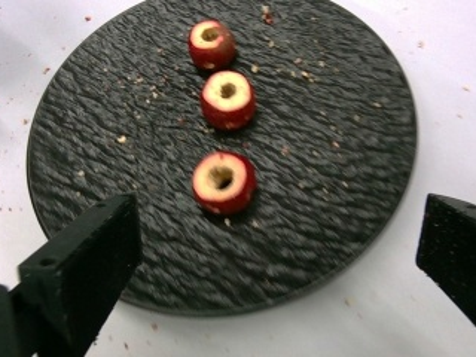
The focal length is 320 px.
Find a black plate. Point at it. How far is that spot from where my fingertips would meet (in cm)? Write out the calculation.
Where the fingertips would meet: at (274, 196), depth ≈ 11.2 cm
Black plate: at (327, 143), depth ≈ 17.4 cm
Forward = object depth - fingertip depth = 17.4 - 11.2 = 6.2 cm
Right of the fingertips ≈ 3.4 cm
Down from the fingertips ≈ -2.5 cm
Total distance = √(forward² + right² + down²) = √(6.2² + 3.4² + (-2.5)²) = 7.5 cm
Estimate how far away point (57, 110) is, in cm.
18.8
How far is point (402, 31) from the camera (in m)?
0.217
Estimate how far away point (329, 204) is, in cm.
15.6
